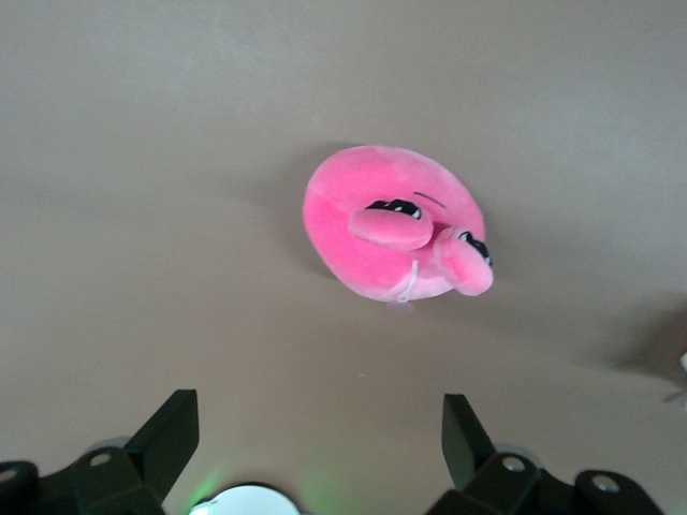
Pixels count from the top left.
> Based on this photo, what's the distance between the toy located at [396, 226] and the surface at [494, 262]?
25.0 centimetres
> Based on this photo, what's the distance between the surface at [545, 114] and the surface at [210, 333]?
47.9 centimetres
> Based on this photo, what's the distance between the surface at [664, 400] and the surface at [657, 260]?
21.2 centimetres
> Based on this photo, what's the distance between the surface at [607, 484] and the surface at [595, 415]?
58.5 centimetres
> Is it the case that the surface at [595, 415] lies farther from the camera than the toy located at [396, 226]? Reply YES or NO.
YES
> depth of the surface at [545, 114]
45.4 centimetres
